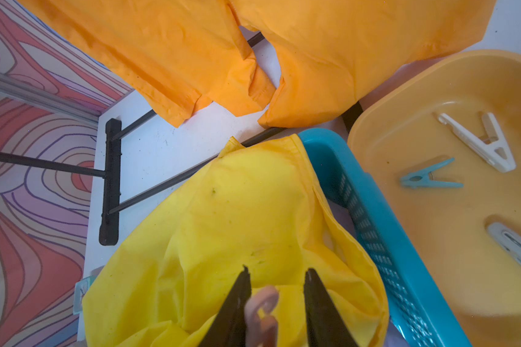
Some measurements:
Q: Which direction, up or down in its own view, must the hand go to point right at the yellow tray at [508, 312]? Tell me briefly.
A: Down, in its own frame.
Q: Give the along-axis distance from the fingertip plane to the yellow tray. Answer in centimeters. Tell me briefly.
A: The yellow tray is 4.9 cm ahead.
Q: Does aligning the hand with the yellow tray involve moving right? Write 1 for yes and 0 for no.
A: 1
